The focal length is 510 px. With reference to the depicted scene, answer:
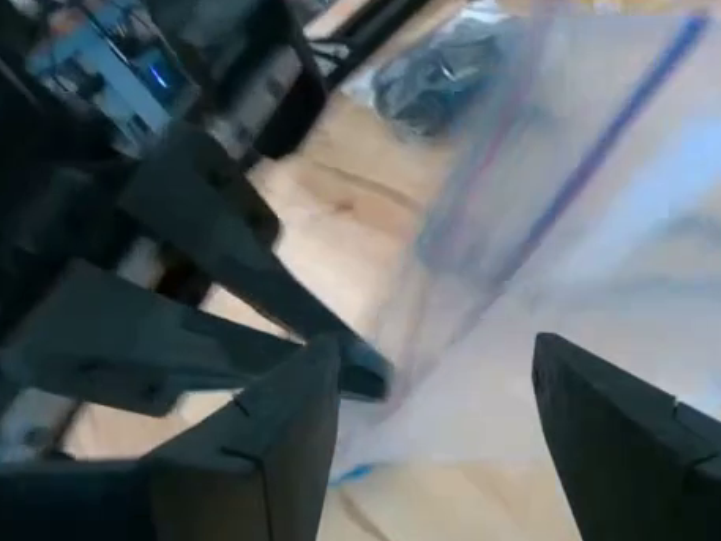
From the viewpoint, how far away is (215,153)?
0.467 ft

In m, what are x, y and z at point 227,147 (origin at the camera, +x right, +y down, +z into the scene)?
(-0.041, -0.039, 0.165)

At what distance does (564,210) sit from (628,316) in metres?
0.085

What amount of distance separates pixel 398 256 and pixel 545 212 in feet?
0.328

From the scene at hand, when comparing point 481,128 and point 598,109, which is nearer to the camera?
point 598,109

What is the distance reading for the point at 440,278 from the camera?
0.316 meters

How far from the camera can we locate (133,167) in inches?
5.71

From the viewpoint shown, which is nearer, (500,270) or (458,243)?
(500,270)

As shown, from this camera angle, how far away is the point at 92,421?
39.6 cm

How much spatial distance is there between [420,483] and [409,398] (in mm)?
46

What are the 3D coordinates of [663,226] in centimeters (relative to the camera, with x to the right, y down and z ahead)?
(16.4, -2.4, 26.2)

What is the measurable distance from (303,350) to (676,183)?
271 millimetres

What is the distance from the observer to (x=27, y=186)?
137 millimetres

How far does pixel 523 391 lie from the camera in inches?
9.68

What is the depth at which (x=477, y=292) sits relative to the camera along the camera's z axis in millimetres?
296

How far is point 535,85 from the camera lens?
0.390 metres

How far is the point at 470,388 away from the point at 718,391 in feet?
0.364

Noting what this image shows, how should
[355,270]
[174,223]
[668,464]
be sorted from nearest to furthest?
[668,464]
[174,223]
[355,270]

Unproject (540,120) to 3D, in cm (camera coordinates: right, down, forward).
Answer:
(13.1, -10.9, 36.2)

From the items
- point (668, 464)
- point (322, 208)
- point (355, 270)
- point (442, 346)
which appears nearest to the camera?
point (668, 464)

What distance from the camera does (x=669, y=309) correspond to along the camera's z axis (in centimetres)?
23.4

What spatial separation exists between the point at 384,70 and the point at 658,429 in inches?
17.42

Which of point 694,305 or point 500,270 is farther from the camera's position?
point 500,270
